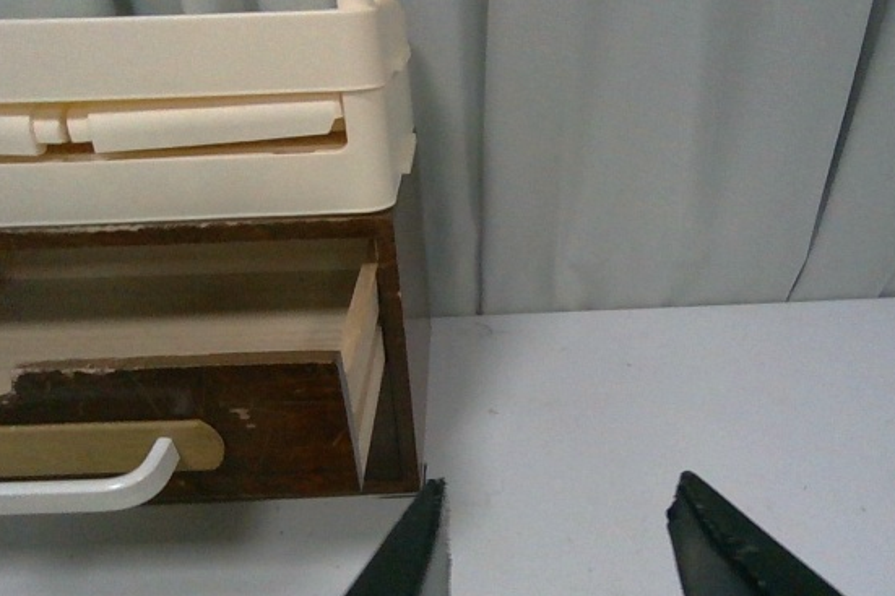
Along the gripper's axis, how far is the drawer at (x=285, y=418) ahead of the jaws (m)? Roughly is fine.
0.16 m from the fingertips.

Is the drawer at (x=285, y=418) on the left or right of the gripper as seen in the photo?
That's left.

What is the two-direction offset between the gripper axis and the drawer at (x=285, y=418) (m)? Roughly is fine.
Move the gripper 0.09 m to the left and 0.10 m down.

